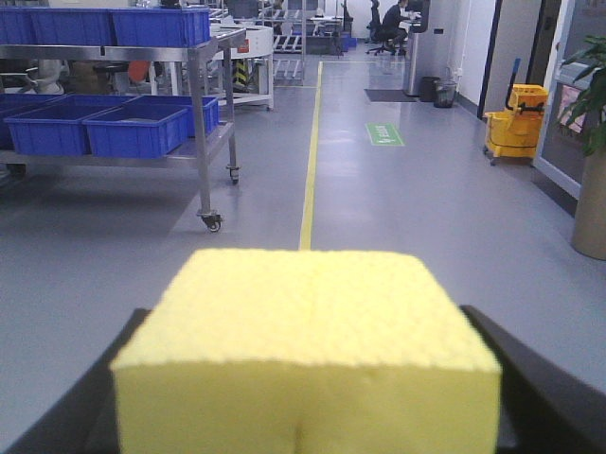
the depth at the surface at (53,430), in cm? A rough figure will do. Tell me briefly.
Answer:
Seen from the camera, the surface at (53,430) lies at a depth of 8 cm.
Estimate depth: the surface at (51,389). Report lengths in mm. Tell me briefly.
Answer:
The depth of the surface at (51,389) is 1363 mm.
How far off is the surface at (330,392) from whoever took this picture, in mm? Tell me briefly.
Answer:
The range from the camera to the surface at (330,392) is 71 mm.
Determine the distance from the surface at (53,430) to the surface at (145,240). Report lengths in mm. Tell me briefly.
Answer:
From the surface at (53,430) to the surface at (145,240) it is 2224 mm.
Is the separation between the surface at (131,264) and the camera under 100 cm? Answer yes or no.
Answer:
No.
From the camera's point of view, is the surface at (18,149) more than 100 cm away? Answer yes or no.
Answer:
Yes.
